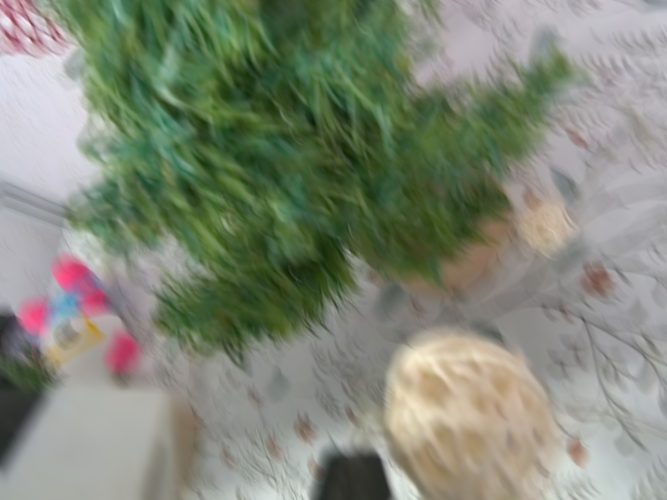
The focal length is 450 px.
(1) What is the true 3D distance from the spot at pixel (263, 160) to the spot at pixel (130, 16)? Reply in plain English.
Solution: Looks like 4.8 cm.
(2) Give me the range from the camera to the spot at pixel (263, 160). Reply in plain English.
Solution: I'd say 13.4 cm.
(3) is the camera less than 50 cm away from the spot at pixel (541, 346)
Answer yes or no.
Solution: Yes.
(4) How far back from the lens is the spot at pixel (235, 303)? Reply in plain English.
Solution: Its depth is about 17.3 cm.
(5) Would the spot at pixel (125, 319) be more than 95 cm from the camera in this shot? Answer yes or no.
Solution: No.
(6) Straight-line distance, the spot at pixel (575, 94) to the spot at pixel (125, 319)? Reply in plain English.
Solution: Best guess: 58.2 cm.
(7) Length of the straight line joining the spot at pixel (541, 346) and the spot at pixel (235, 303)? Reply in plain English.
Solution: About 20.6 cm.
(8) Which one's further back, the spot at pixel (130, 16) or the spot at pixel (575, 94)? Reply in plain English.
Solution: The spot at pixel (575, 94) is deeper.
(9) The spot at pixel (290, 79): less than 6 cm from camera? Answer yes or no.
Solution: No.
